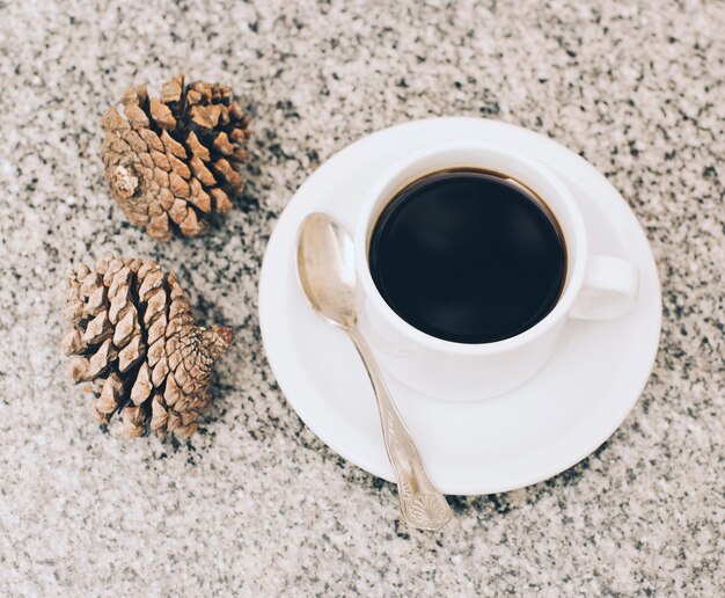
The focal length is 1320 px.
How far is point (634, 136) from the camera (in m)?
0.560
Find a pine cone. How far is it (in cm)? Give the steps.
Location: (139, 345)
Opposite edges: (83, 264), (190, 434)
Size in pixels = √((190 − 83)² + (434 − 264)²) = 201 px
Physical size ≈ 7.7 cm
Depth = focal length × physical size ÷ size in pixels = 1320 × 7.7 ÷ 201 = 50.6 cm
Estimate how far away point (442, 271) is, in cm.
47.9
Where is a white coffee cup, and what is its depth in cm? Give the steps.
Location: (500, 356)
Opposite edges: (375, 354), (584, 226)
Size in pixels = √((584 − 375)² + (354 − 226)²) = 245 px
Physical size ≈ 8.6 cm
Depth = focal length × physical size ÷ size in pixels = 1320 × 8.6 ÷ 245 = 46.3 cm
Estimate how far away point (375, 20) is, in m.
0.573
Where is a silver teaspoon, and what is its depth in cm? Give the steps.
Location: (341, 313)
Opposite edges: (308, 216), (433, 529)
Size in pixels = √((433 − 308)² + (529 − 216)²) = 337 px
Physical size ≈ 12.9 cm
Depth = focal length × physical size ÷ size in pixels = 1320 × 12.9 ÷ 337 = 50.5 cm
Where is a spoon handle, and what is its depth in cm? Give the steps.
Location: (403, 452)
Opposite edges: (354, 327), (433, 529)
Size in pixels = √((433 − 354)² + (529 − 327)²) = 217 px
Physical size ≈ 8.0 cm
Depth = focal length × physical size ÷ size in pixels = 1320 × 8.0 ÷ 217 = 48.7 cm
